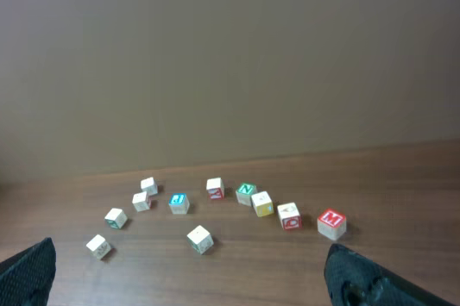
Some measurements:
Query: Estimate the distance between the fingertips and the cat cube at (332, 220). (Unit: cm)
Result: 40.1
